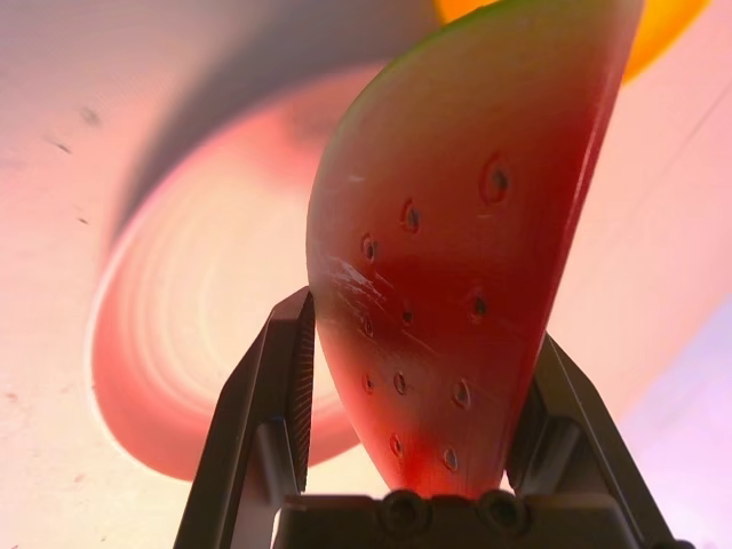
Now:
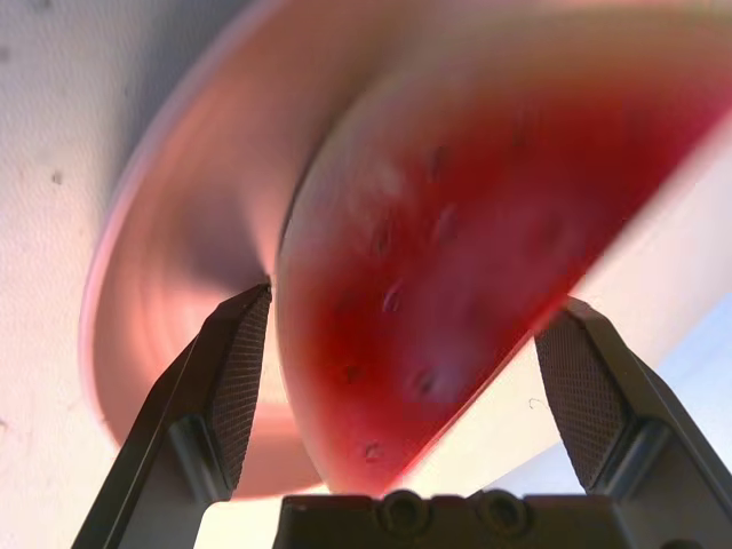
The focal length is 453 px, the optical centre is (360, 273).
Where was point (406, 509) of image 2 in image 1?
on the gripper
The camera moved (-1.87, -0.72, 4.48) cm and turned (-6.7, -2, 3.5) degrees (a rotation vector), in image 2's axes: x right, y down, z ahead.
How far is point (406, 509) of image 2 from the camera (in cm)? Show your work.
Match in image 1: it moves with the camera, so can't triangulate
Estimated depth ≈ 6.4 cm
